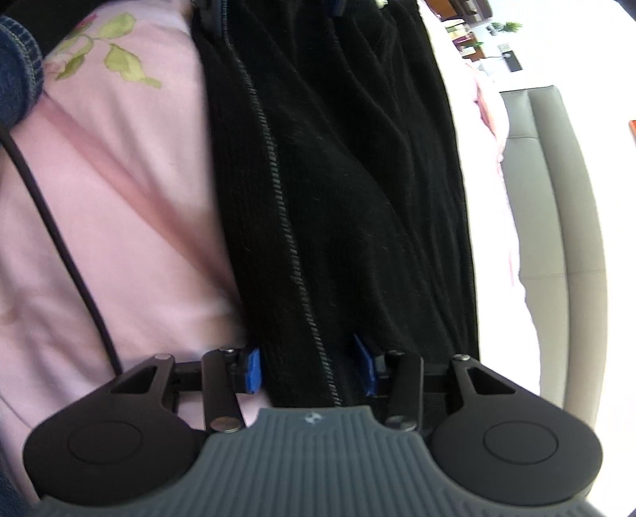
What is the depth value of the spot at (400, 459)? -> roughly 2 inches
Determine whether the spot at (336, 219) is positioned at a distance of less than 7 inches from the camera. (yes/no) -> yes
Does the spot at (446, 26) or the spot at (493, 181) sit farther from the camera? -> the spot at (446, 26)
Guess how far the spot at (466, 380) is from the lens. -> roughly 3 inches
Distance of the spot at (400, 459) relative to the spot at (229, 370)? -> roughly 2 inches
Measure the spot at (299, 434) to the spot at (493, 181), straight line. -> roughly 32 inches
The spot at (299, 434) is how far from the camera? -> roughly 2 inches
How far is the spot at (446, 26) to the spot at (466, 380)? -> roughly 71 inches
